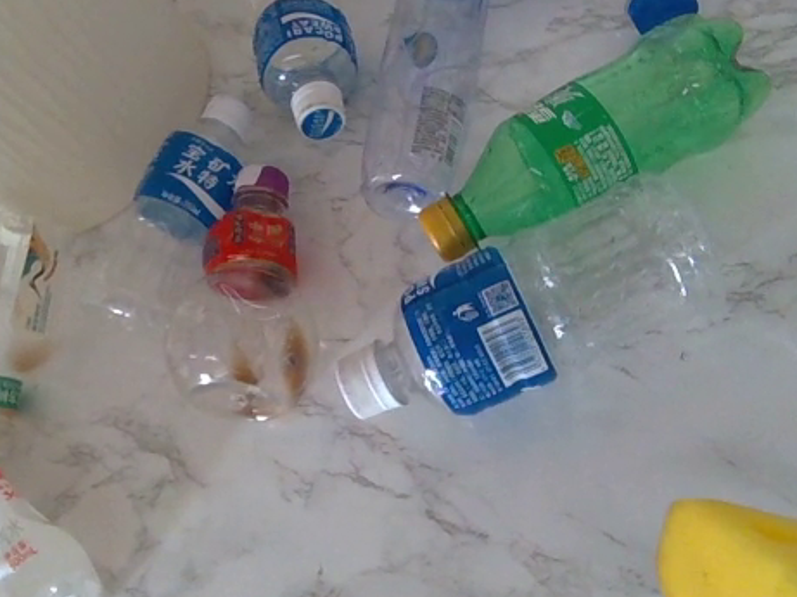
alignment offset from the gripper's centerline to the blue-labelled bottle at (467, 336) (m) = 0.057 to the right, 0.066 down
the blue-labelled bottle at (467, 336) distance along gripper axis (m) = 0.166
